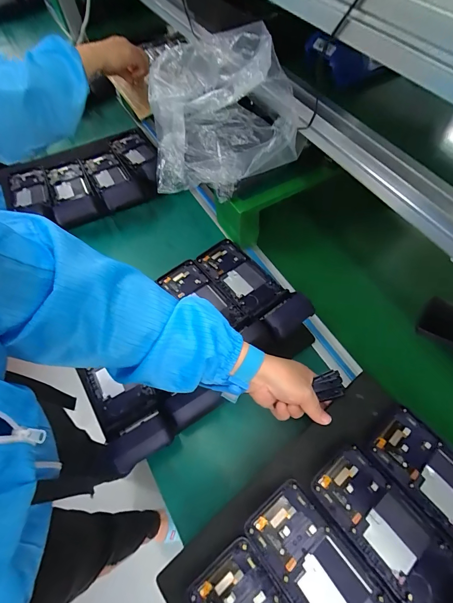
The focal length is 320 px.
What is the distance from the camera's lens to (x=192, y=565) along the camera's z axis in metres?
0.343

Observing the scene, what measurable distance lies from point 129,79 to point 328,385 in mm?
715

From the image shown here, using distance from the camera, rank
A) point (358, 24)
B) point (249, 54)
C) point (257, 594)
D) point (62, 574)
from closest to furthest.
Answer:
point (358, 24), point (257, 594), point (249, 54), point (62, 574)

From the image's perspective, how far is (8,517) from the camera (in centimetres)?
23.3

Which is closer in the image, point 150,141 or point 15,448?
point 15,448

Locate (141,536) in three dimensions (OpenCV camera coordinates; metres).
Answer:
(-0.241, 0.663, 0.902)

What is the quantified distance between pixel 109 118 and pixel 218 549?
101.8 centimetres

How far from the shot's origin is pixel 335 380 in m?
0.402

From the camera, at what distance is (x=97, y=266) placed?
307mm

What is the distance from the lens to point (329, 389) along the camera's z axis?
405 mm

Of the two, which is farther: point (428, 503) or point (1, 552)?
point (428, 503)

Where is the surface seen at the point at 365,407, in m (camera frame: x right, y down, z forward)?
(0.177, 0.135, 0.407)

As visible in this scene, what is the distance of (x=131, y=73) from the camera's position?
66.3cm

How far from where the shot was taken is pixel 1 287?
0.260 meters

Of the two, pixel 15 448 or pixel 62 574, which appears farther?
pixel 62 574

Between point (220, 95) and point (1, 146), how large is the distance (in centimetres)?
42.9

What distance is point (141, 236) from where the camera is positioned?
2.182 ft

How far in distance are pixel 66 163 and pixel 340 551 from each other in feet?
2.842

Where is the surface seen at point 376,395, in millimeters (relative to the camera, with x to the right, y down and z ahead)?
(193, 121, 412)

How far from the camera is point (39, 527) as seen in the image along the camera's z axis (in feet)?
1.251

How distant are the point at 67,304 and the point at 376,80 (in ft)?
1.906

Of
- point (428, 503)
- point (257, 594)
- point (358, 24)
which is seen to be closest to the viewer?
point (358, 24)

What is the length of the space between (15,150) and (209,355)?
22.25 inches
